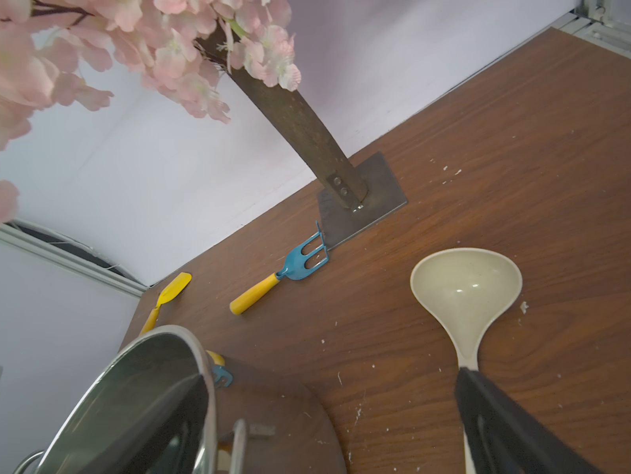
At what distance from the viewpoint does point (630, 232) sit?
0.218m

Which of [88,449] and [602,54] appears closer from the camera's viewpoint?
[88,449]

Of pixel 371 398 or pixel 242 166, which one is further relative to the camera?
pixel 242 166

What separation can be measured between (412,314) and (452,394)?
0.263 feet

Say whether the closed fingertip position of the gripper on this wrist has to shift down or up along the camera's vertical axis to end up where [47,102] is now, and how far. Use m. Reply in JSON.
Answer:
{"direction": "up", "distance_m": 0.119}

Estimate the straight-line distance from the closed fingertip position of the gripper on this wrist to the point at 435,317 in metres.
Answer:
0.210

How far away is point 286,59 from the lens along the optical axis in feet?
0.817

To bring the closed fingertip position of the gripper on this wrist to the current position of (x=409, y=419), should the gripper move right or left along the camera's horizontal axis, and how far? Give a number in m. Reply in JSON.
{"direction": "right", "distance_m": 0.087}

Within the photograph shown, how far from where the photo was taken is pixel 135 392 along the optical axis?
0.282 meters

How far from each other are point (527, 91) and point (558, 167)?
0.136 meters

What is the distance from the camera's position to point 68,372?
2.221ft

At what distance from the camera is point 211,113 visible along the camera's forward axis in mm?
257

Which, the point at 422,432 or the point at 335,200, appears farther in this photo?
the point at 335,200

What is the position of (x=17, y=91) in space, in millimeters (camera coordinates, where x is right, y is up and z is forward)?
(-153, 69, 138)

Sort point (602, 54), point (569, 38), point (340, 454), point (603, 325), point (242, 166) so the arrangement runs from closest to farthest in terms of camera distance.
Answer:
point (603, 325), point (340, 454), point (602, 54), point (569, 38), point (242, 166)

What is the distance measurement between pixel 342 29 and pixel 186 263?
684 mm

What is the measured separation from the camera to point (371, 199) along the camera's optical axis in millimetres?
424

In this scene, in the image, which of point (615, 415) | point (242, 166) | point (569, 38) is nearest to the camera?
point (615, 415)

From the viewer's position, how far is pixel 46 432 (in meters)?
0.607

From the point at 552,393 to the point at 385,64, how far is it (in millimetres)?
465

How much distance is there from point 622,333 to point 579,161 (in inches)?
6.54

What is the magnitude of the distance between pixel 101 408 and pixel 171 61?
1.041 feet

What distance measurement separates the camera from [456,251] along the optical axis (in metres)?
0.255

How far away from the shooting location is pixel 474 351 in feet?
0.786

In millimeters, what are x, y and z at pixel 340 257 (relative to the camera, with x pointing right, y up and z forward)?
(39, -29, 406)

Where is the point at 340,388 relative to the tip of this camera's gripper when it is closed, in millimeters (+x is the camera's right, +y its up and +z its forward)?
(27, -111, 209)

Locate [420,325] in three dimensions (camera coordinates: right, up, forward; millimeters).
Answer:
(114, -89, 283)
